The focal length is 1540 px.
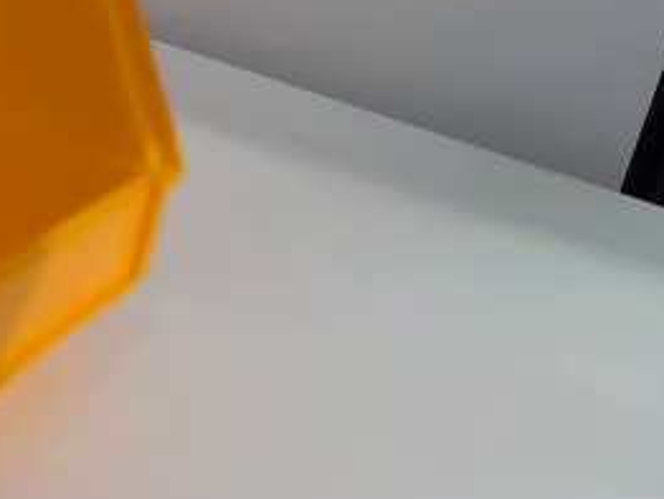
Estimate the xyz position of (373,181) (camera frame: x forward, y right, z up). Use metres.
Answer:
(0.687, 0.019, 0.031)

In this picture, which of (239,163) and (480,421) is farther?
(239,163)

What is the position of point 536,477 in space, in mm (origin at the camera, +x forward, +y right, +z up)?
(480, 64, -72)

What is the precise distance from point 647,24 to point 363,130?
0.160 metres

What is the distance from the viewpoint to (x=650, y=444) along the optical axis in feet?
1.712

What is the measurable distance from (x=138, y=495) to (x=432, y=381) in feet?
0.451

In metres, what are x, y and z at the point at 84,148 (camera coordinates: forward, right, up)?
(0.469, -0.074, 0.030)

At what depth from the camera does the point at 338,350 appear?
0.528 m

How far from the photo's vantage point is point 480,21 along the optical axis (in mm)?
796

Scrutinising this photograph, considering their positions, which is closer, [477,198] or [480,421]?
[480,421]

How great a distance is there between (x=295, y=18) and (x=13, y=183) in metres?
0.363

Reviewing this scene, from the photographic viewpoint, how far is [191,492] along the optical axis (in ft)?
1.397

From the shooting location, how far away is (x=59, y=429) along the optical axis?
1.442ft

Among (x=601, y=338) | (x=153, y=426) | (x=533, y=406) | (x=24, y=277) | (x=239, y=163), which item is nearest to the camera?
(x=24, y=277)

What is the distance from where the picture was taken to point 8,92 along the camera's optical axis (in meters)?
0.472

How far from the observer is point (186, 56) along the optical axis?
77.8 centimetres

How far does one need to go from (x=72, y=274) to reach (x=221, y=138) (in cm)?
27.1

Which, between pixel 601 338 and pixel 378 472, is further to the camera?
pixel 601 338

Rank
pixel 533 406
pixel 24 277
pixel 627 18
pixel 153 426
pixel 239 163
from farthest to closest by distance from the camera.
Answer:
pixel 627 18 → pixel 239 163 → pixel 533 406 → pixel 153 426 → pixel 24 277

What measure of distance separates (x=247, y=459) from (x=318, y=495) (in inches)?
0.94

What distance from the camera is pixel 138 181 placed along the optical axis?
45.5 centimetres

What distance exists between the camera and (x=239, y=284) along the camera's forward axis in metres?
0.555

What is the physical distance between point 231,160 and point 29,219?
0.655 feet
